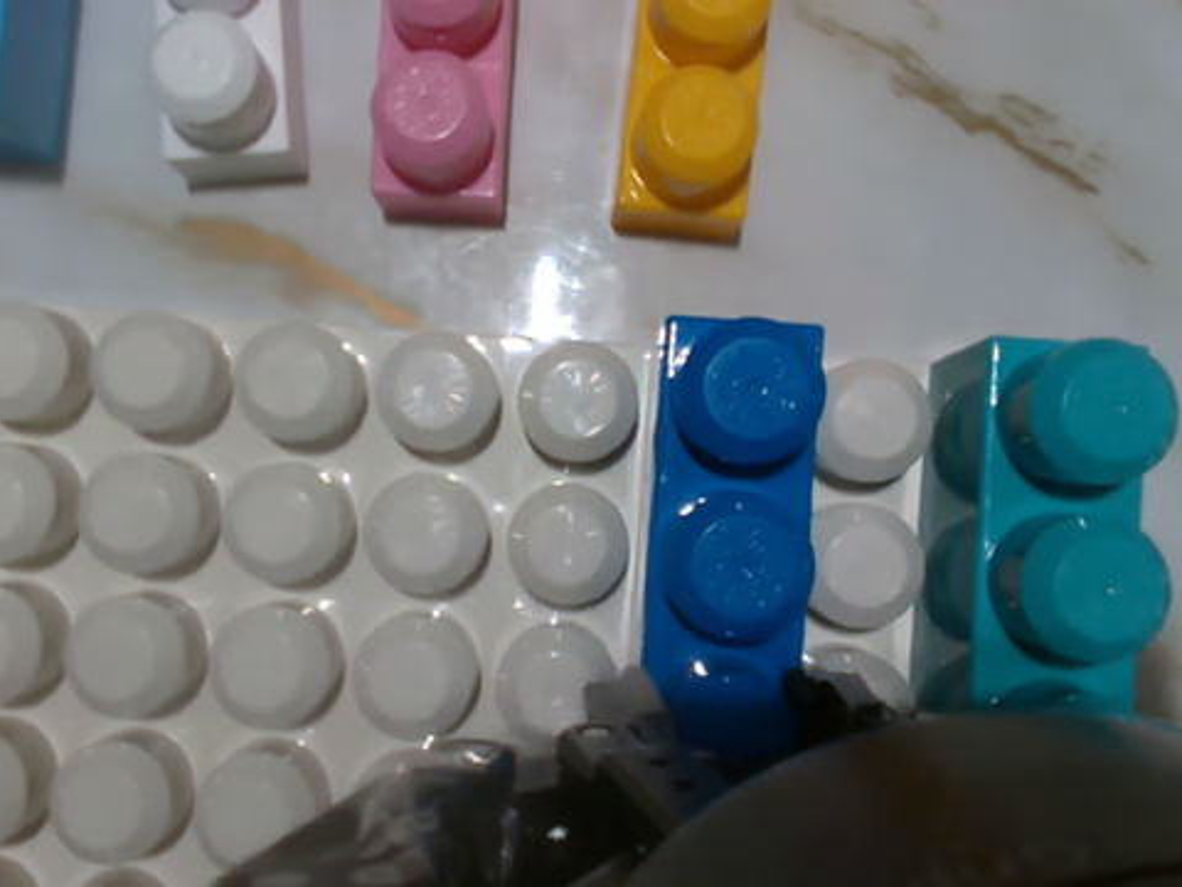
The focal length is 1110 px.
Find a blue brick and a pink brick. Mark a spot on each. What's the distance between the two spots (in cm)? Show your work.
Blue brick: pixel (727, 587), depth ≈ 20.2 cm
Pink brick: pixel (444, 85), depth ≈ 25.1 cm
Offset in the image plane ≈ 12.0 cm
Depth offset = 25.1 - 20.2 = 4.9 cm
Total distance = √(offset in the image plane² + depth offset²) = √(12.0² + 4.9²) = 13.0 cm
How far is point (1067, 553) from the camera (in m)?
0.208
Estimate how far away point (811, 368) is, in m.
0.207
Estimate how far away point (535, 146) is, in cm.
28.8
